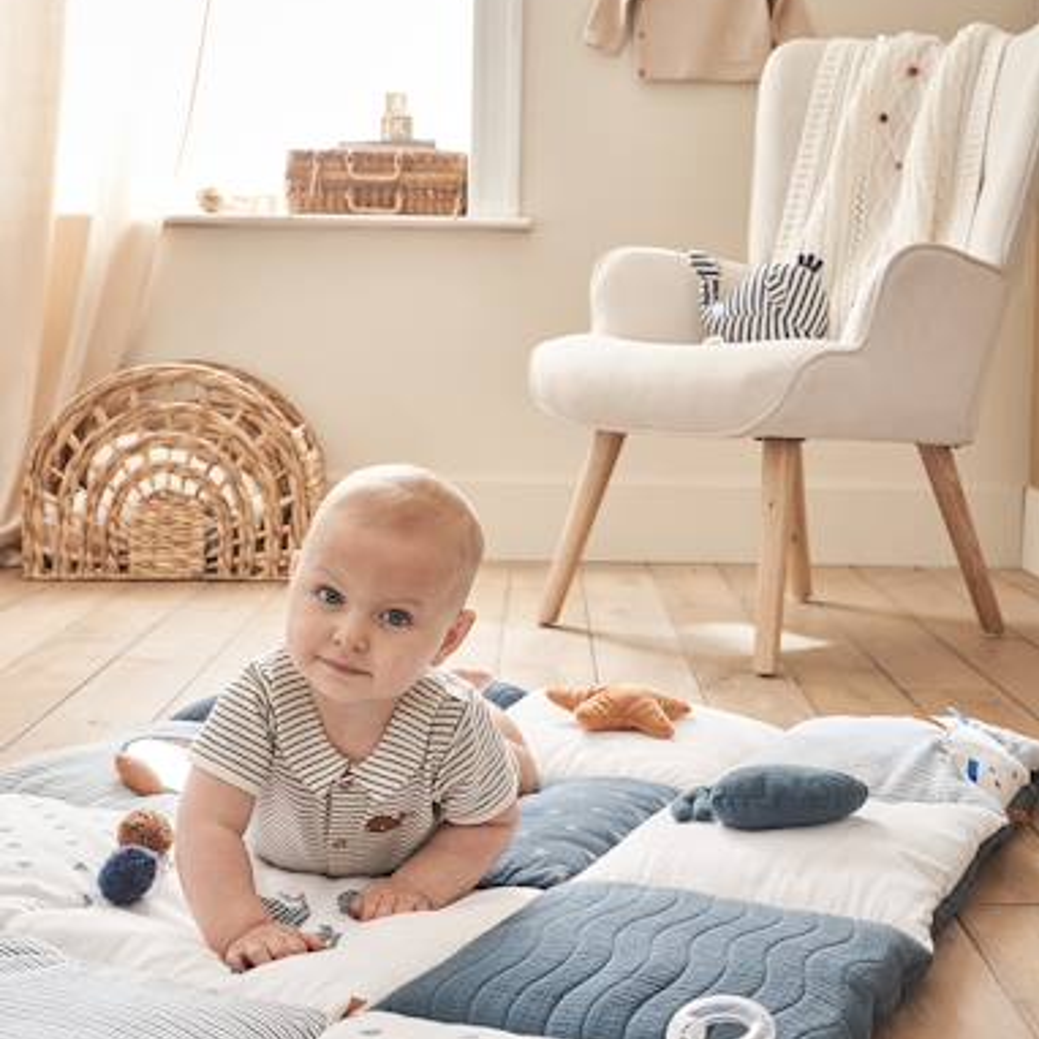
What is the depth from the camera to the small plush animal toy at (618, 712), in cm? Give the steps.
Opposite edges: (547, 699), (691, 711)
Physical size across the line of sight ~ 15.1 cm
Size in pixels = sqrt((691 - 547)**2 + (711 - 699)**2) = 144 px
Focal length ~ 1990 px
Depth = focal length * physical size / size in pixels = 1990 * 15.1 / 144 = 208.7 cm
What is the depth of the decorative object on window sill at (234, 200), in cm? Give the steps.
Opposite edges: (195, 200), (286, 207)
Physical size across the line of sight ~ 18.6 cm
Size in pixels = sqrt((286 - 195)**2 + (207 - 200)**2) = 91 px
Depth = focal length * physical size / size in pixels = 1990 * 18.6 / 91 = 406.7 cm
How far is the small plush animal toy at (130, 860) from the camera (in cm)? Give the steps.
Opposite edges: (154, 811), (113, 907)
Physical size across the line of sight ~ 7.9 cm
Size in pixels = sqrt((154 - 113)**2 + (907 - 811)**2) = 104 px
Depth = focal length * physical size / size in pixels = 1990 * 7.9 / 104 = 151.2 cm
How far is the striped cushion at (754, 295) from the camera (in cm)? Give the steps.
Opposite edges: (699, 298), (828, 298)
Physical size across the line of sight ~ 21.5 cm
Size in pixels = 828 - 699 = 129 px
Depth = focal length * physical size / size in pixels = 1990 * 21.5 / 129 = 331.7 cm
